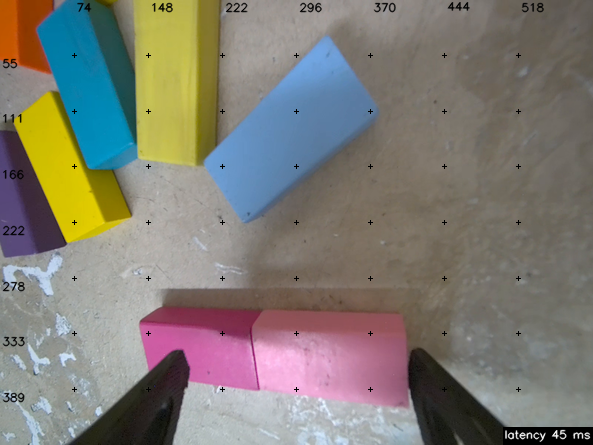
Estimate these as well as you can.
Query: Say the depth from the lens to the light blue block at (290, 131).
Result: 3.5 inches.
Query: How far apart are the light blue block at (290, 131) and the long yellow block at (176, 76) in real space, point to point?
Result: 2.0 inches.
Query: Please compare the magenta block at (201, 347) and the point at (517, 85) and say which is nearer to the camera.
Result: The point at (517, 85).
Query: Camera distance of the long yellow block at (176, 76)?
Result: 3.8 inches.
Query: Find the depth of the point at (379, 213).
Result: 3.9 inches.
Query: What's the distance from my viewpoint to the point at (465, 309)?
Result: 3.8 inches.
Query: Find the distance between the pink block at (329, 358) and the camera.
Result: 3.8 inches.
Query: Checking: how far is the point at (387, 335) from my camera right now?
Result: 3.5 inches.
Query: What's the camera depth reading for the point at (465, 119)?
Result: 3.4 inches.
